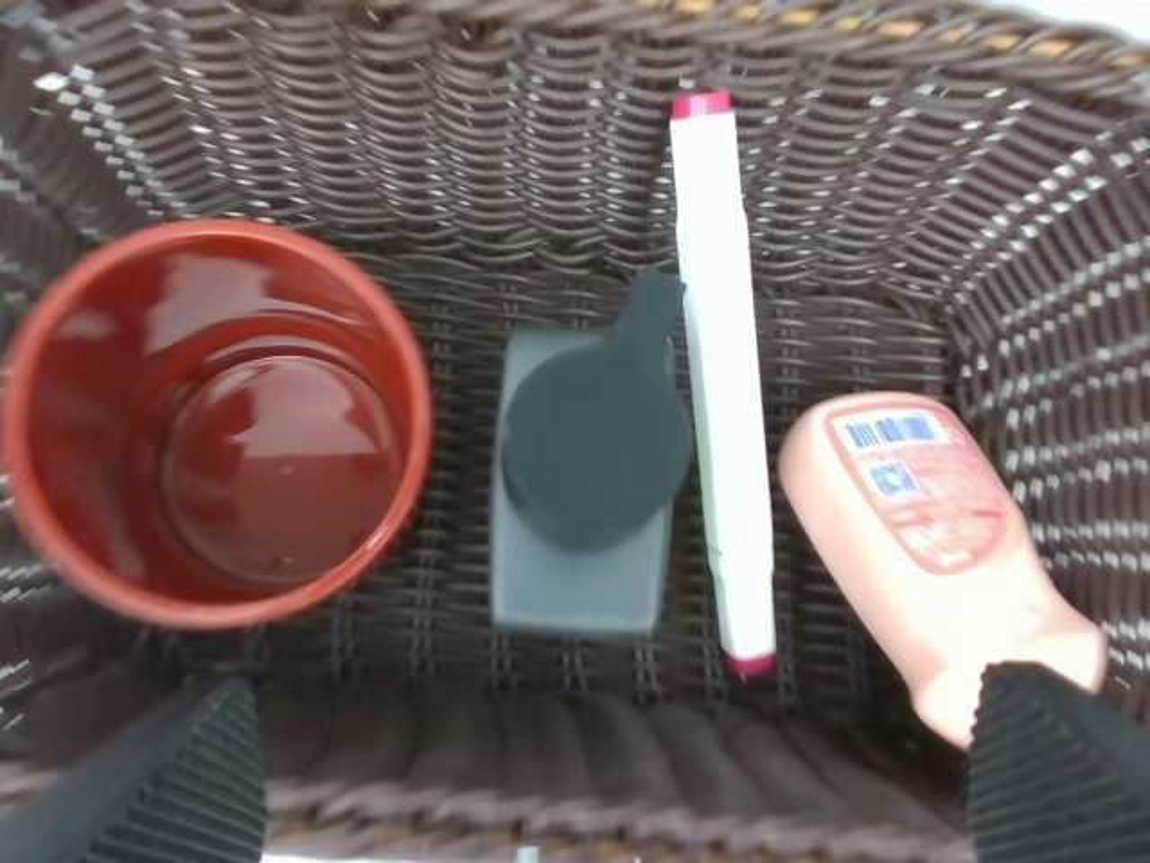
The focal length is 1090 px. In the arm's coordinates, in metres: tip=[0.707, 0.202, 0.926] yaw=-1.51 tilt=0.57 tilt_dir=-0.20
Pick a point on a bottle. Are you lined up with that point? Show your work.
Bottle: pixel (904, 507)
Where the gripper would land: (487, 644)
Offset right in the image ≈ 0.090 m
Offset up in the image ≈ 0.033 m
Image right, in the arm's axes = (cos(yaw), sin(yaw)) = (cos(-1.51), sin(-1.51)) = (0.061, -0.998)
Image up, in the arm's axes = (-sin(yaw), cos(yaw)) = (0.998, 0.061)
Move = offset right * image right + offset up * image up = 0.090 * (0.061, -0.998) + 0.033 * (0.998, 0.061) = (0.038, -0.088) m
Goal = tip + move = (0.707, 0.202) + (0.038, -0.088) = (0.745, 0.114) m
Distance to move = sqrt(0.038^2 + (-0.088)^2) = 0.096 m
Lined up (within 0.02 m)? 0.096 >= 0.02, so no
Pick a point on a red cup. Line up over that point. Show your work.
Red cup: pixel (218, 421)
Where the gripper would land: (487, 644)
Offset right in the image ≈ -0.074 m
Offset up in the image ≈ 0.062 m
Image right, in the arm's axes = (cos(yaw), sin(yaw)) = (cos(-1.51), sin(-1.51)) = (0.061, -0.998)
Image up, in the arm's axes = (-sin(yaw), cos(yaw)) = (0.998, 0.061)
Move = offset right * image right + offset up * image up = -0.074 * (0.061, -0.998) + 0.062 * (0.998, 0.061) = (0.057, 0.078) m
Goal = tip + move = (0.707, 0.202) + (0.057, 0.078) = (0.764, 0.280) m
Distance to move = sqrt(0.057^2 + 0.078^2) = 0.097 m
Lined up to begin with (within 0.02 m)? 0.097 >= 0.02, so no
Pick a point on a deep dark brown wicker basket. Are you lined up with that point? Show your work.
Deep dark brown wicker basket: pixel (947, 175)
Where the gripper would land: (487, 644)
Offset right in the image ≈ 0.110 m
Offset up in the image ≈ 0.118 m
Image right, in the arm's axes = (cos(yaw), sin(yaw)) = (cos(-1.51), sin(-1.51)) = (0.061, -0.998)
Image up, in the arm's axes = (-sin(yaw), cos(yaw)) = (0.998, 0.061)
Move = offset right * image right + offset up * image up = 0.110 * (0.061, -0.998) + 0.118 * (0.998, 0.061) = (0.124, -0.103) m
Goal = tip + move = (0.707, 0.202) + (0.124, -0.103) = (0.831, 0.099) m
Distance to move = sqrt(0.124^2 + (-0.103)^2) = 0.161 m
Lined up (within 0.02 m)? 0.161 >= 0.02, so no
